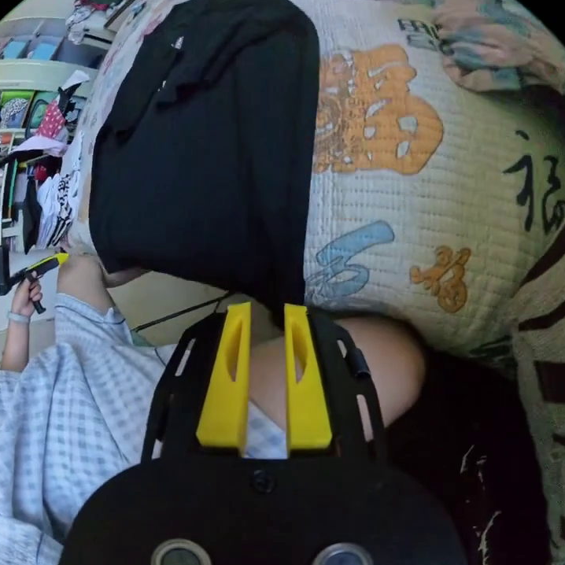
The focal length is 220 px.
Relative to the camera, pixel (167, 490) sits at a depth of 3.3 cm.
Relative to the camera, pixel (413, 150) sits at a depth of 15.6 cm.
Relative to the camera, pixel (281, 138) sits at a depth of 21.1 cm.
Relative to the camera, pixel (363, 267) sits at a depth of 18.5 cm.
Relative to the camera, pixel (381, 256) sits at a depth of 17.7 cm.
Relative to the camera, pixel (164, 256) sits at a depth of 33.6 cm.
